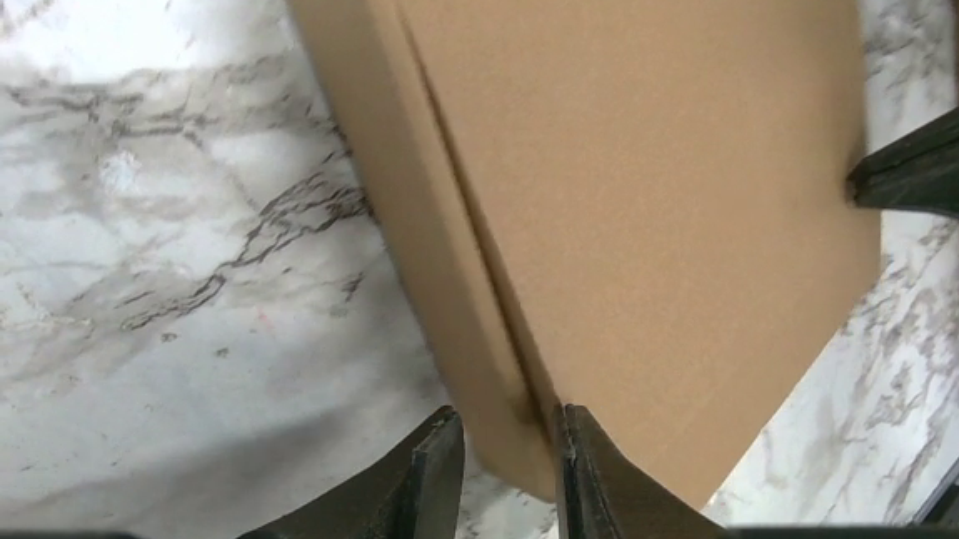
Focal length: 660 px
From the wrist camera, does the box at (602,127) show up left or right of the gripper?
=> Right.
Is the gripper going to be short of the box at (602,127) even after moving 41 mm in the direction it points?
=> Yes.
